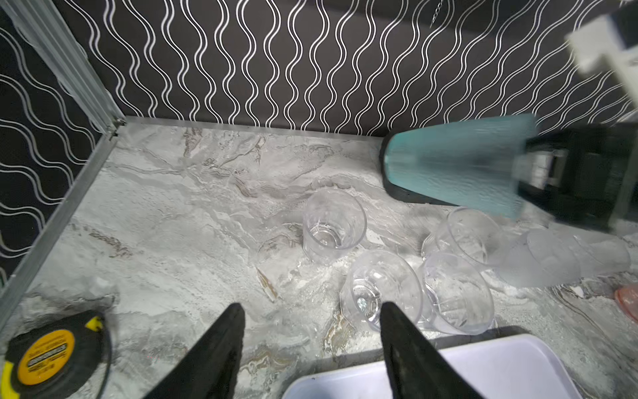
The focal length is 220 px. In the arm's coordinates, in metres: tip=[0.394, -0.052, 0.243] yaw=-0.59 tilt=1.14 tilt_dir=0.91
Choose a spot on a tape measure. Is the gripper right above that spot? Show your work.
Tape measure: at (54, 356)
Where the gripper would land: (284, 353)
Error right in the picture: about -0.223 m
Error up in the picture: about -0.006 m
Picture right, in the arm's axes = (cos(yaw), sin(yaw)) = (cos(-0.59), sin(-0.59)) = (0.831, -0.556)
Picture up, in the arm's axes = (-sin(yaw), cos(yaw)) = (0.556, 0.831)
Move = error right * picture right + error up * picture up = -0.223 * (0.831, -0.556) + (-0.006) * (0.556, 0.831) = (-0.189, 0.119) m
New position = tip + move = (0.394, -0.052) + (-0.189, 0.119) = (0.205, 0.067) m
Distance to move = sqrt((-0.189)^2 + 0.119^2) = 0.223 m
Lined up (within 0.02 m)? 0.223 >= 0.02, so no
